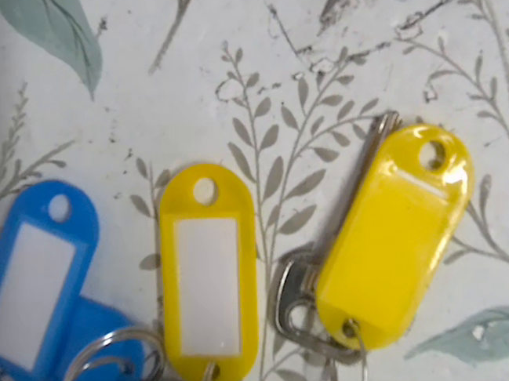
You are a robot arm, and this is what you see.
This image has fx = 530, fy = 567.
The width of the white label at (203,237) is 0.5 inches.
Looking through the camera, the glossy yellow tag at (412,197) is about 4.5 inches away.
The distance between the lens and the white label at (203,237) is 4.8 inches.
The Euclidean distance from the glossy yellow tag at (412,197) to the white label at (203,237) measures 1.9 inches.
